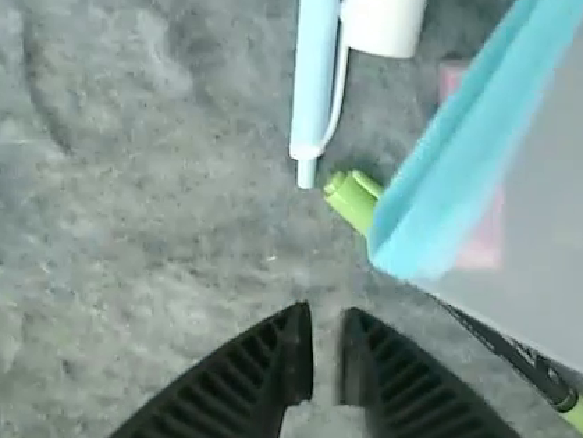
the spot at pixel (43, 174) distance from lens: 7.8 in
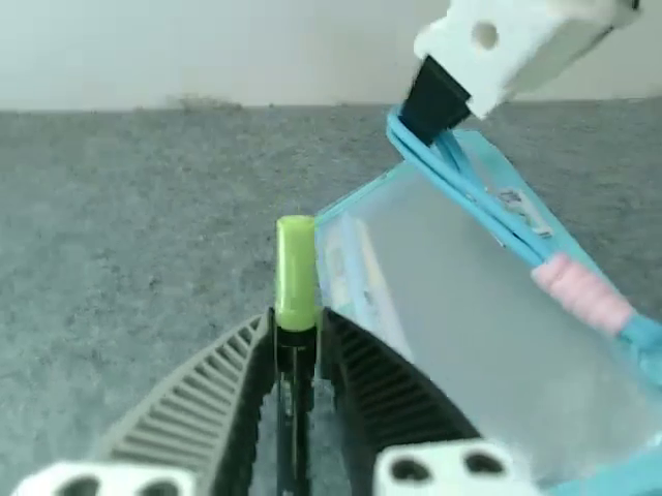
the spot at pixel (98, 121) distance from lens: 15.3 in
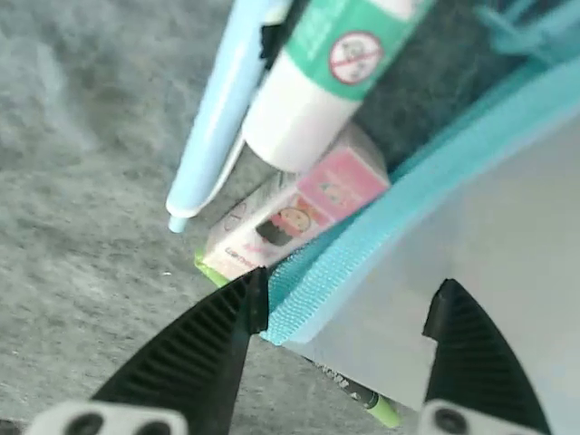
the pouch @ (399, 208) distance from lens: 4.1 in
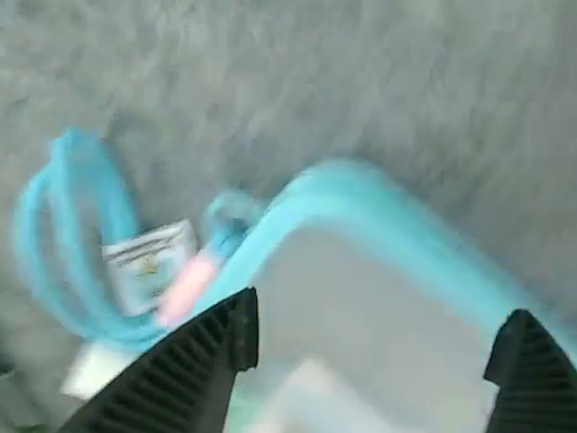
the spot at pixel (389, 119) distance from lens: 6.7 in
